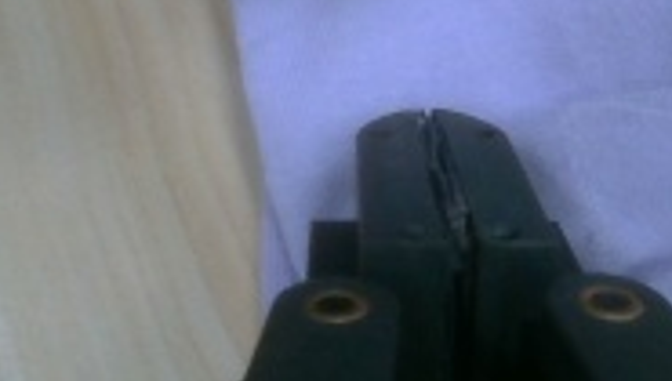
the spot at x=474, y=379 vs the lilac cloth at pixel x=601, y=70 nearer camera: spot at x=474, y=379
Euclidean distance the lilac cloth at pixel x=601, y=70 to the spot at x=543, y=85 (centimetres): 0.7
range the spot at x=597, y=302 to the spot at x=630, y=85 (centimetres): 3.9
the spot at x=452, y=277/the spot at x=630, y=85 farther from lens: spot at x=630, y=85
viewer distance to the spot at x=452, y=361 (centimetres): 7.6
distance from camera to the spot at x=543, y=85 (centimetres): 9.7
depth margin the spot at x=655, y=215 over the spot at x=597, y=302 (centimetres): 2.4
real distance the spot at x=655, y=215 to the spot at x=452, y=277 (centimetres): 3.2
